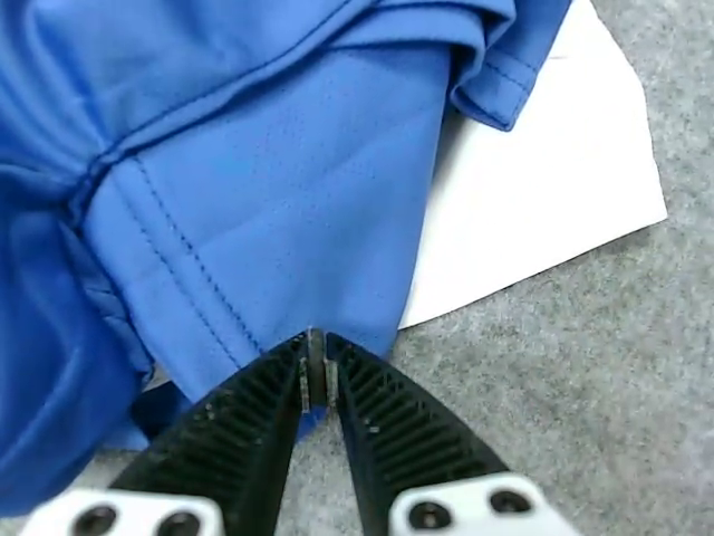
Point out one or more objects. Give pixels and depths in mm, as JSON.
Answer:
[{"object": "white shirt", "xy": [537, 191], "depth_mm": 149}, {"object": "blue shirt", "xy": [279, 168], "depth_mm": 106}]

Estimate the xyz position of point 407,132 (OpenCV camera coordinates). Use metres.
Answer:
(0.014, -0.029, 0.115)

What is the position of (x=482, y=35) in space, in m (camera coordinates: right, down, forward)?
(0.030, -0.049, 0.110)

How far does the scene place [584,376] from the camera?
148 mm

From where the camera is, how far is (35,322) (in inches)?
3.71

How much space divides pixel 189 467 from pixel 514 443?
3.87 inches

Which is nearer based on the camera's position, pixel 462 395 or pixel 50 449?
pixel 50 449

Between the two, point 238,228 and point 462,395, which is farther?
point 462,395

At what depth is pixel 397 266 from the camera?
0.427 ft

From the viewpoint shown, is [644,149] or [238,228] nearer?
[238,228]

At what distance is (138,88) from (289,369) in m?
0.063

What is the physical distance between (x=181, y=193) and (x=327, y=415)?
7.5 centimetres

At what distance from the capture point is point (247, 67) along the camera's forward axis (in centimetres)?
9.9

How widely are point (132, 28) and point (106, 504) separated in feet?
0.258

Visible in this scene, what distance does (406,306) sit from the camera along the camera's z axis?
0.476ft

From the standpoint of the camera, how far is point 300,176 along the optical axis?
10.8 cm

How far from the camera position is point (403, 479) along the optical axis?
0.081 metres

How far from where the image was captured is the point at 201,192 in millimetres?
104
